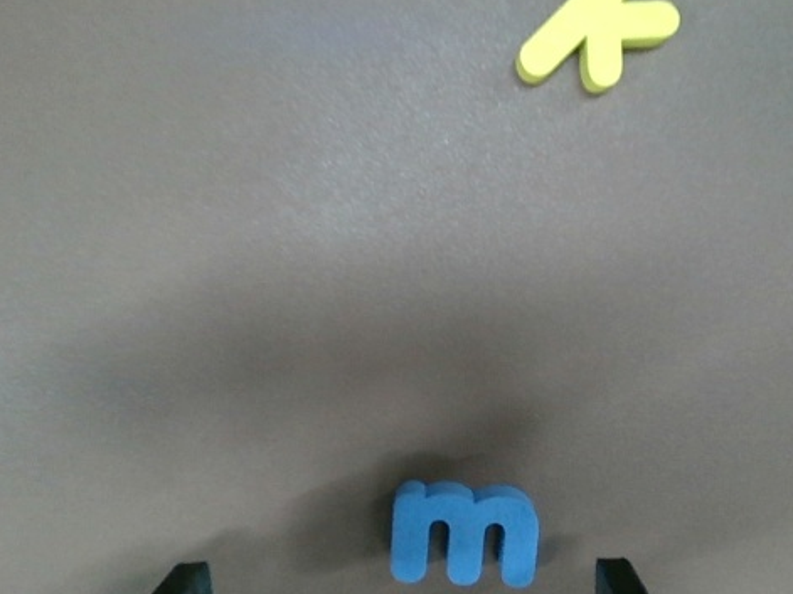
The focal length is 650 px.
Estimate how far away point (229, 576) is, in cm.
16.5
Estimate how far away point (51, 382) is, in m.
0.157
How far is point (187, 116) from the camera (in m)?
0.149
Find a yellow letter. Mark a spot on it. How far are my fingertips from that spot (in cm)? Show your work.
Where the fingertips would meet: at (405, 569), depth ≈ 16.4 cm
Yellow letter: at (598, 26), depth ≈ 14.1 cm
Ahead = object depth - fingertip depth = 14.1 - 16.4 = -2.3 cm
Right of the fingertips ≈ 4.3 cm
Down from the fingertips ≈ -12.7 cm
Straight-line distance = √(ahead² + right² + down²) = √((-2.3)² + 4.3² + (-12.7)²) = 13.6 cm
